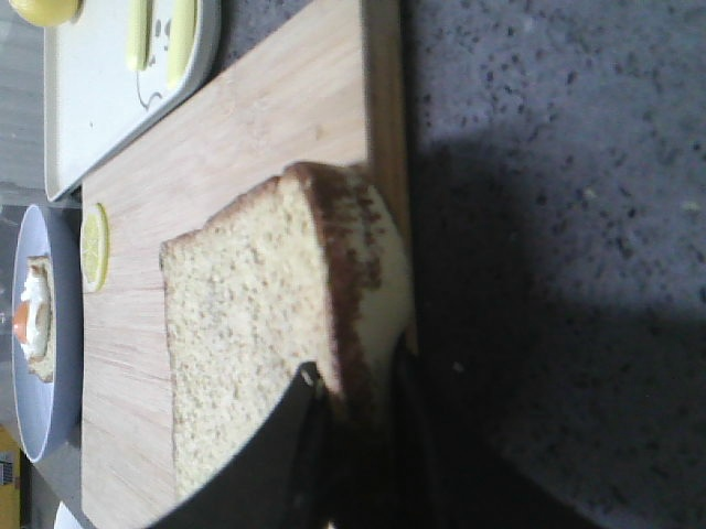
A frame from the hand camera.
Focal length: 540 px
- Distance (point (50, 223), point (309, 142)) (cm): 35.3
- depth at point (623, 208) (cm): 11.5
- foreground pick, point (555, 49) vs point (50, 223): point (555, 49)
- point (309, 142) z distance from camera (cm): 17.5
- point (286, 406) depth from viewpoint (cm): 9.2
